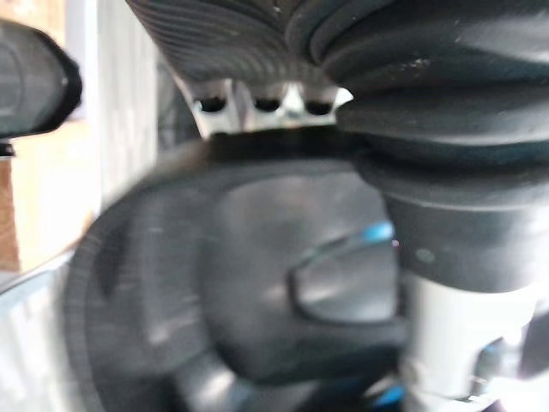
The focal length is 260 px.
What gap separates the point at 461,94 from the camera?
55mm

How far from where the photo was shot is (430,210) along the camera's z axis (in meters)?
0.071

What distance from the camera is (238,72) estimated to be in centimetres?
10.7

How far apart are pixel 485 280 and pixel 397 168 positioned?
43 millimetres

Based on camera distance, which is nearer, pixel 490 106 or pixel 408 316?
pixel 490 106

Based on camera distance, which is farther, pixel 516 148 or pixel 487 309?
pixel 487 309

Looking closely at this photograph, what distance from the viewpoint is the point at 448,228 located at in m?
0.072

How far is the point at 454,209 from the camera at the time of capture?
6.3 cm

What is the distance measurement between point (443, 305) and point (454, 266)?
22 millimetres

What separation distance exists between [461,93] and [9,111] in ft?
1.479

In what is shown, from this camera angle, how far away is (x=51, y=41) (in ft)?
1.135

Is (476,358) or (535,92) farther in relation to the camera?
(476,358)

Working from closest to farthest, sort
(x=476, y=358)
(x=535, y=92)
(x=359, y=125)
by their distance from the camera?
(x=535, y=92), (x=359, y=125), (x=476, y=358)

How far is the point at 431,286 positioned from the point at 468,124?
0.059 m

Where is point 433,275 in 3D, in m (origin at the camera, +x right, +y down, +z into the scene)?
(0.051, 0.021, 0.087)

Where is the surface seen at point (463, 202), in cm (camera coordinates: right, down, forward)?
(4.2, -0.2, 5.9)

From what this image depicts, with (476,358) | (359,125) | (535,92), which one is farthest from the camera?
(476,358)

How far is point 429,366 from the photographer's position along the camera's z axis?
106 mm

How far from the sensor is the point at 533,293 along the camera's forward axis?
0.078m

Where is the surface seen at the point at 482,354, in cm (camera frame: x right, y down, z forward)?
(7.4, 5.2, 9.4)

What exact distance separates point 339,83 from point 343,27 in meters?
0.015

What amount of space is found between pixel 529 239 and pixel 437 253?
0.072ft

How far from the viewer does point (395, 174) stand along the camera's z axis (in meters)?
0.071
